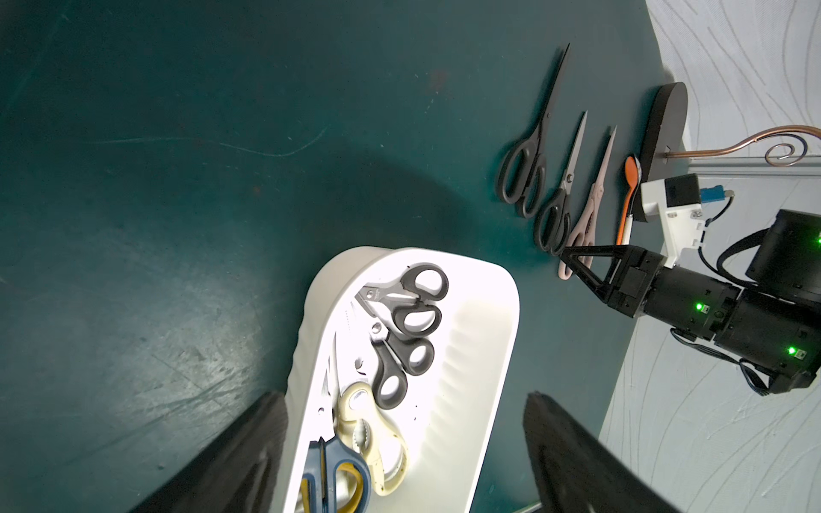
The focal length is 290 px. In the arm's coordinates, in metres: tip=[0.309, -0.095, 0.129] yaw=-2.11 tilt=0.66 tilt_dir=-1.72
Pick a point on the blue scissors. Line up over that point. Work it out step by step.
Blue scissors: at (332, 456)
Going straight down, the gripper lands at: (306, 301)
Offset right in the image ~ 0.003 m
Offset up in the image ~ -0.098 m
Image right, in the arm's axes = (cos(yaw), sin(yaw)) = (cos(-2.11), sin(-2.11)) = (-0.513, -0.858)
Image up, in the arm's axes = (-sin(yaw), cos(yaw)) = (0.858, -0.513)
Move = offset right * image right + offset up * image up = 0.003 * (-0.513, -0.858) + (-0.098) * (0.858, -0.513) = (-0.086, 0.048) m
New position = tip + move = (0.309, -0.095) + (-0.086, 0.048) = (0.223, -0.047) m
Distance to move = sqrt((-0.086)**2 + 0.048**2) = 0.098 m
Lined up already (within 0.02 m)? 0.098 >= 0.02, so no
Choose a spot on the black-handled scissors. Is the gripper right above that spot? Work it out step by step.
Black-handled scissors: at (551, 227)
Going straight down, the gripper lands at: (306, 301)
Offset right in the image ~ 0.290 m
Offset up in the image ~ 0.016 m
Image right, in the arm's axes = (cos(yaw), sin(yaw)) = (cos(-2.11), sin(-2.11)) = (-0.513, -0.858)
Image up, in the arm's axes = (-sin(yaw), cos(yaw)) = (0.858, -0.513)
Move = offset right * image right + offset up * image up = 0.290 * (-0.513, -0.858) + 0.016 * (0.858, -0.513) = (-0.135, -0.257) m
New position = tip + move = (0.309, -0.095) + (-0.135, -0.257) = (0.174, -0.352) m
Distance to move = sqrt((-0.135)**2 + (-0.257)**2) = 0.290 m
Lined up (within 0.02 m)? 0.290 >= 0.02, so no
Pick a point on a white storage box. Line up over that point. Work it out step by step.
White storage box: at (446, 412)
Going straight down, the gripper lands at: (306, 301)
Offset right in the image ~ 0.109 m
Offset up in the image ~ -0.122 m
Image right, in the arm's axes = (cos(yaw), sin(yaw)) = (cos(-2.11), sin(-2.11)) = (-0.513, -0.858)
Image up, in the arm's axes = (-sin(yaw), cos(yaw)) = (0.858, -0.513)
Move = offset right * image right + offset up * image up = 0.109 * (-0.513, -0.858) + (-0.122) * (0.858, -0.513) = (-0.161, -0.031) m
New position = tip + move = (0.309, -0.095) + (-0.161, -0.031) = (0.148, -0.126) m
Distance to move = sqrt((-0.161)**2 + (-0.031)**2) = 0.164 m
Lined up already (within 0.02 m)? 0.164 >= 0.02, so no
